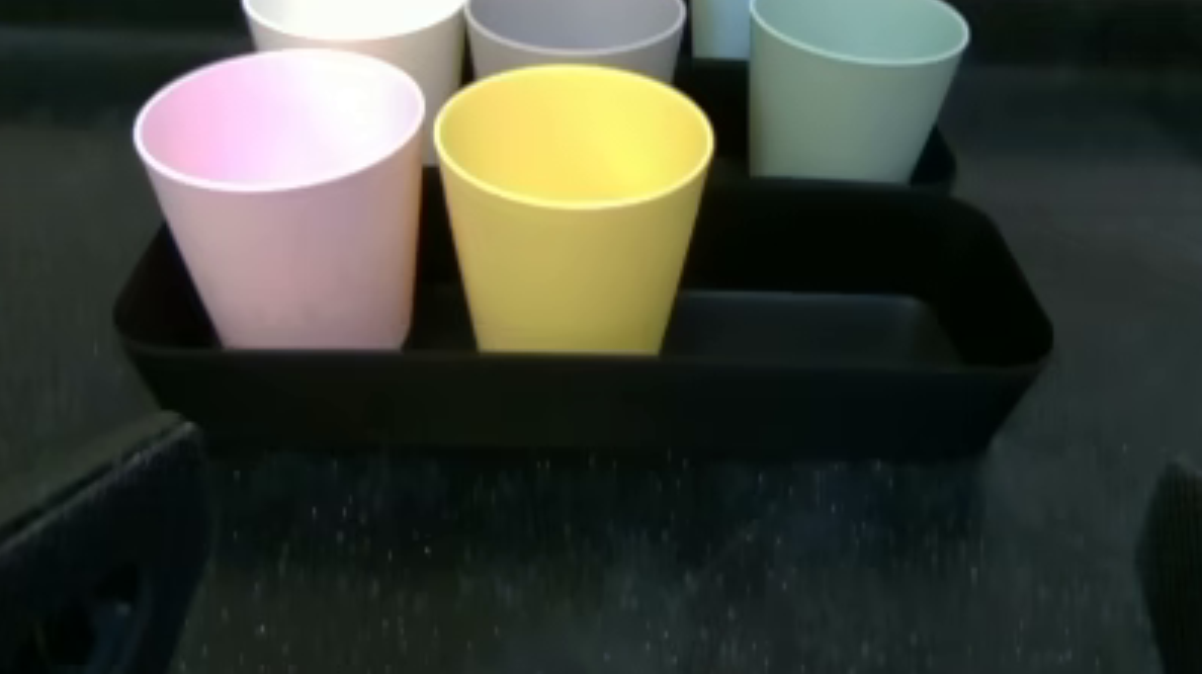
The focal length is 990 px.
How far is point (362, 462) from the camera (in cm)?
27.6
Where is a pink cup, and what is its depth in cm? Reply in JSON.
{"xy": [277, 135], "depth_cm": 28.7}
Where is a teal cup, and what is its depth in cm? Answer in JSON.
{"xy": [811, 83], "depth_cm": 32.0}
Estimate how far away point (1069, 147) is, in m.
0.44
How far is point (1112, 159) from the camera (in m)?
0.44
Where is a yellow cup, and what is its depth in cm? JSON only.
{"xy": [575, 144], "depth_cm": 29.2}
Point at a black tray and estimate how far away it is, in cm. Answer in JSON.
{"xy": [860, 332], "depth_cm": 33.0}
